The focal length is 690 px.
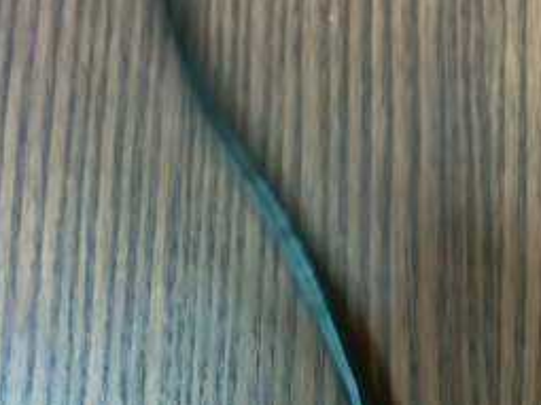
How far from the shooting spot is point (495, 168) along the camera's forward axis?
103 millimetres

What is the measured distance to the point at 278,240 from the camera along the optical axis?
0.107 meters

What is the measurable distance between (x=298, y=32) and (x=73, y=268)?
0.166ft

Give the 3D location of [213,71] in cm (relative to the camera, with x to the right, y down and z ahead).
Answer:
(-0.8, -2.1, 11.6)

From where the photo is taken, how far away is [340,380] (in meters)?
0.100

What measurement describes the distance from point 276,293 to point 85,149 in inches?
1.51

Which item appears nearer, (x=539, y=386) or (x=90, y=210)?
(x=539, y=386)

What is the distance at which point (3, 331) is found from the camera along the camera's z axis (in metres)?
0.113

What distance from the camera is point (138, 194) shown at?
11.4 cm

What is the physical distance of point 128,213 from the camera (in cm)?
11.3

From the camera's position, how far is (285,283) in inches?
4.15

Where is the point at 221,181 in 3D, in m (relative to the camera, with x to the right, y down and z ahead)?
(-0.007, -0.003, 0.111)

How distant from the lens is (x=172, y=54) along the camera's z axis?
118 mm

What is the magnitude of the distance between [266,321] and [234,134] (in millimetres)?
30

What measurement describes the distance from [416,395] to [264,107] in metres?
0.051

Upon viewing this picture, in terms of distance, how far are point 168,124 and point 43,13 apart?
2.9cm

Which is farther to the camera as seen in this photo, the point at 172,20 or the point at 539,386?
the point at 172,20

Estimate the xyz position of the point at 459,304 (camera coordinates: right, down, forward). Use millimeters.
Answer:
(28, 15, 99)

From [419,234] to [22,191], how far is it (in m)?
0.062

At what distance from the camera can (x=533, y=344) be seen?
0.313 ft
